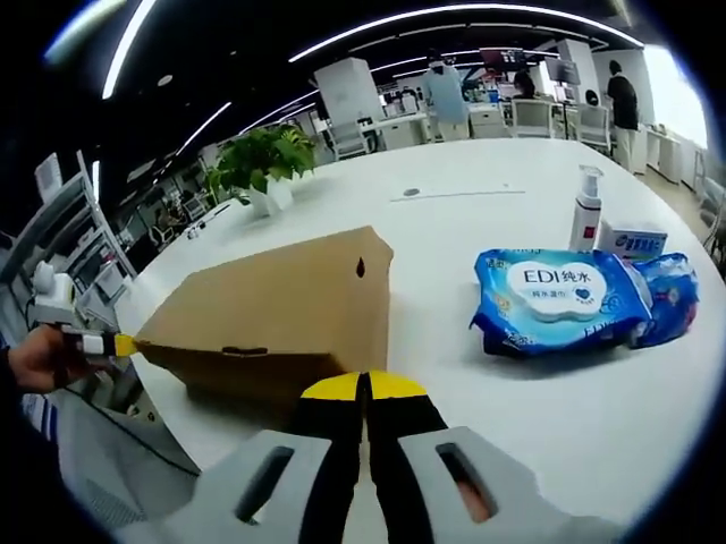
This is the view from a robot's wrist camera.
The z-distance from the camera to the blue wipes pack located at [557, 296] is 15.4 cm.
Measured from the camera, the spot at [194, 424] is 19.0 cm away.
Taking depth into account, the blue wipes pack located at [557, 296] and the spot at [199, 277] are 40.5 cm apart.
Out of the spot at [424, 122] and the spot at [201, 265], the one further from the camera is the spot at [424, 122].
